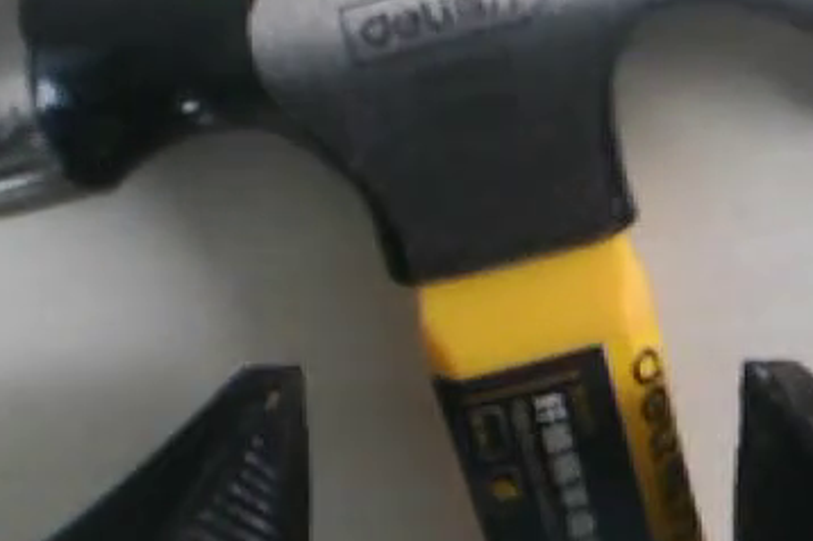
Prompt: The handle near [546, 351] - up or down from the gripper's centerline in the wrist image?
(A) down
(B) up
Response: (B)

Prompt: How far must the end effector travel sideways and vertically to aim directly at the hammer?
(A) 1 cm to the left, 5 cm down
(B) 1 cm to the left, 5 cm up
Response: (B)

Prompt: distance from camera to the hammer?
(A) 10 cm
(B) 4 cm
(C) 6 cm
(D) 18 cm
Response: (A)

